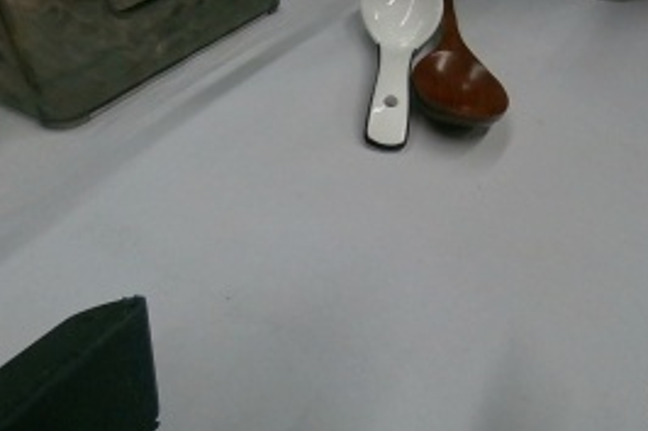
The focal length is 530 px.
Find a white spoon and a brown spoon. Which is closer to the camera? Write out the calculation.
White spoon: at (390, 25), depth: about 26.0 cm
Brown spoon: at (461, 96), depth: about 21.2 cm
Compare the depths: 21.2 < 26.0
Closer: brown spoon
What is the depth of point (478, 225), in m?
0.19
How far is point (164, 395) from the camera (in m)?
0.14
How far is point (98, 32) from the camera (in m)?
0.19
